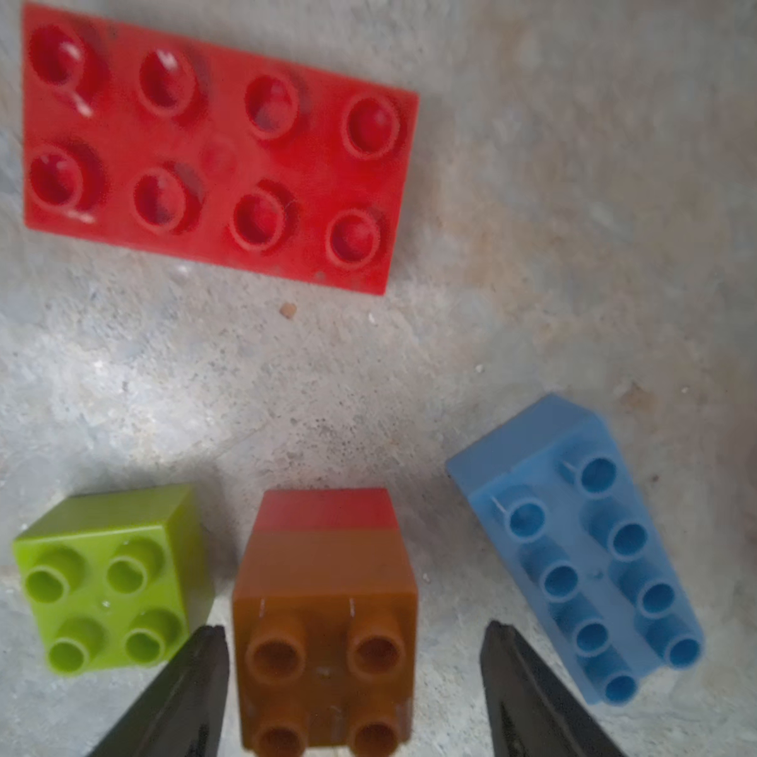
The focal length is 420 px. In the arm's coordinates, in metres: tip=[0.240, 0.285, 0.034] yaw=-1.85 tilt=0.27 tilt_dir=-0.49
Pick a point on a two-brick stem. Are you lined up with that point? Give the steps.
Two-brick stem: pixel (325, 590)
Spot straight below the gripper: (355, 643)
Error right in the image ≈ -0.006 m
Error up in the image ≈ 0.025 m
Image right, in the arm's axes = (cos(yaw), sin(yaw)) = (cos(-1.85), sin(-1.85)) = (-0.276, -0.961)
Image up, in the arm's axes = (-sin(yaw), cos(yaw)) = (0.961, -0.276)
Move = error right × image right + error up × image up = -0.006 × (-0.276, -0.961) + 0.025 × (0.961, -0.276) = (0.026, -0.001) m
Goal = tip + move = (0.240, 0.285) + (0.026, -0.001) = (0.266, 0.284) m
Length of the move = √(0.026² + (-0.001)²) = 0.026 m
Lined up (within 0.02 m)? 0.026 ≥ 0.02, so no
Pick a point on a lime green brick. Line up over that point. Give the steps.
Lime green brick: pixel (106, 576)
Spot straight below the gripper: (355, 643)
Error right in the image ≈ -0.052 m
Error up in the image ≈ 0.017 m
Image right, in the arm's axes = (cos(yaw), sin(yaw)) = (cos(-1.85), sin(-1.85)) = (-0.276, -0.961)
Image up, in the arm's axes = (-sin(yaw), cos(yaw)) = (0.961, -0.276)
Move = error right × image right + error up × image up = -0.052 × (-0.276, -0.961) + 0.017 × (0.961, -0.276) = (0.031, 0.045) m
Goal = tip + move = (0.240, 0.285) + (0.031, 0.045) = (0.271, 0.330) m
Length of the move = √(0.031² + 0.045²) = 0.055 m
Lined up before moving (within 0.02 m)? 0.055 ≥ 0.02, so no
